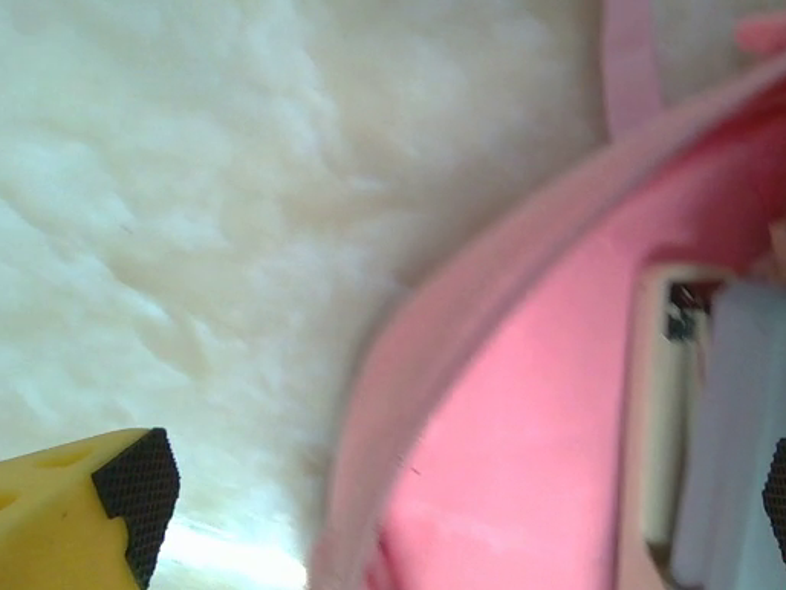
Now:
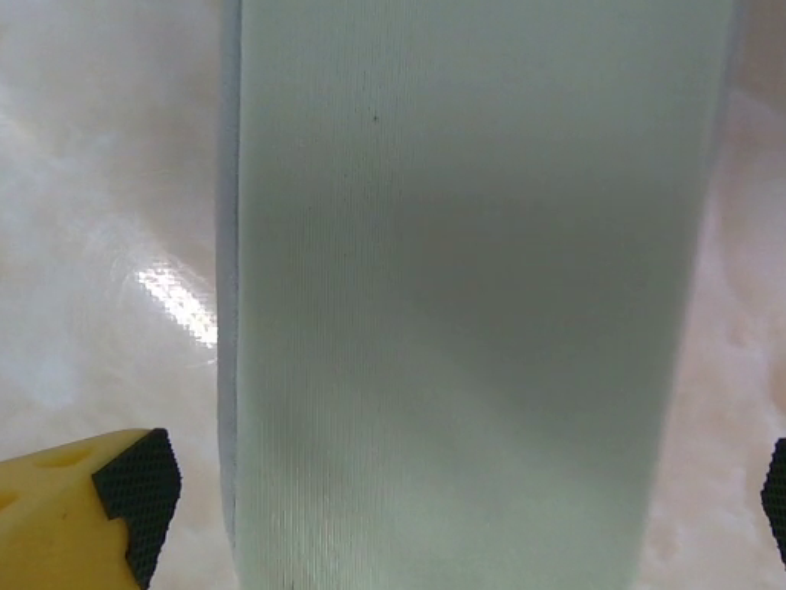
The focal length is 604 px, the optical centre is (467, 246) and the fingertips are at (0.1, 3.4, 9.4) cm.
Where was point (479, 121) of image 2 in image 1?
out of view
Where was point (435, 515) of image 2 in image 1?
out of view
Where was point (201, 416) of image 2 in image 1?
out of view
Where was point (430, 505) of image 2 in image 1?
out of view
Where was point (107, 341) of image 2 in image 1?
out of view
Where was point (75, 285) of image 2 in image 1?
out of view
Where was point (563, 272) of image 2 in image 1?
out of view
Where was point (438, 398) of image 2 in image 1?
out of view
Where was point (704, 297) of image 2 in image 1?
[18, 243]
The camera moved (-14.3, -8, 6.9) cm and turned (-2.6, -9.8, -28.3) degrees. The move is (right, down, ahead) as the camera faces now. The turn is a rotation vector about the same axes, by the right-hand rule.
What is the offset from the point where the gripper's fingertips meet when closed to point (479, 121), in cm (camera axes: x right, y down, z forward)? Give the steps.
Same point in image 1: out of view, so can't triangulate
Estimated depth ≈ 11.8 cm
Right of the camera = (x - centre x) · depth / focal length = (479 - 467) · 11.8 / 604 = 0.2 cm
Down from the camera = (y - centre y) · depth / focal length = (121 - 246) · 11.8 / 604 = -2.4 cm
From the fingertips = (right, down, depth) - fingertips = (0.2, -2.4, 11.8) - (0.1, 3.4, 9.4) = (0.1, -5.8, 2.4) cm
Between the fingers? no
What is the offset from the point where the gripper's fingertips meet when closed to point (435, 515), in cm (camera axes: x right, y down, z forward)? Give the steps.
Same point in image 1: out of view, so can't triangulate
Estimated depth ≈ 13.4 cm
Right of the camera = (x - centre x) · depth / focal length = (435 - 467) · 13.4 / 604 = -0.7 cm
Down from the camera = (y - centre y) · depth / focal length = (515 - 246) · 13.4 / 604 = 6.0 cm
From the fingertips = (right, down, depth) - fingertips = (-0.7, 6.0, 13.4) - (0.1, 3.4, 9.4) = (-0.8, 2.6, 4.0) cm
Between the fingers? no
